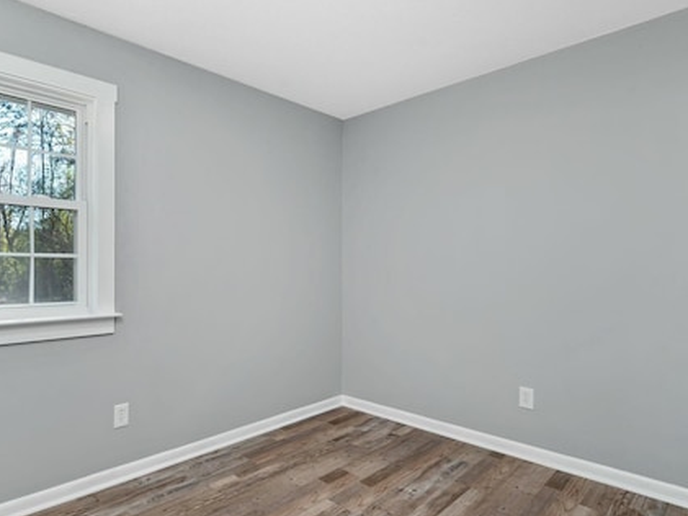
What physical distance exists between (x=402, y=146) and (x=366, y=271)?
1044 millimetres

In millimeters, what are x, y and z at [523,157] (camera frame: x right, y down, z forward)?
(1121, -637, 2901)

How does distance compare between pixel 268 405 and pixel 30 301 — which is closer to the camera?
pixel 30 301

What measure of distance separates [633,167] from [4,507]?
363cm

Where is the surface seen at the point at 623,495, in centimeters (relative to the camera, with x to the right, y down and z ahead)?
(145, 126, 242)

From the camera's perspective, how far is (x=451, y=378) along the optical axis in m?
3.15

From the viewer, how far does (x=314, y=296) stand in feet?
11.6

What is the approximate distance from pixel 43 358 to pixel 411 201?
8.60ft

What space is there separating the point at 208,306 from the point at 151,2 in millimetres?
1726

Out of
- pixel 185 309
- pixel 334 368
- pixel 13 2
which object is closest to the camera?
pixel 13 2

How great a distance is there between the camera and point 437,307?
10.6ft

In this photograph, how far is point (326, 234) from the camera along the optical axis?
3.64 meters

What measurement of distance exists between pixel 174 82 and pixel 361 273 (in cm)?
203

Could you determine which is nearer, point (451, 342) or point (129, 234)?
point (129, 234)

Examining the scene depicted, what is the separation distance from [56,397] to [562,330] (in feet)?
9.40

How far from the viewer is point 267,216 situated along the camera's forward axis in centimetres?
312

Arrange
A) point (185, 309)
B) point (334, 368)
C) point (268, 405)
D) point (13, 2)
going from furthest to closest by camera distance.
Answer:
point (334, 368) → point (268, 405) → point (185, 309) → point (13, 2)

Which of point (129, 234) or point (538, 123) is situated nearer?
point (129, 234)

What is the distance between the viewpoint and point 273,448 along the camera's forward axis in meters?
2.78

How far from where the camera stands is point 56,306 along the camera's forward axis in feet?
6.92

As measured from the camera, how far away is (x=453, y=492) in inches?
92.9

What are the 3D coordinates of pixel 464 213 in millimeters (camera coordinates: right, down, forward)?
(822, -311, 3126)

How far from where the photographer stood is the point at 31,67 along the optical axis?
197cm
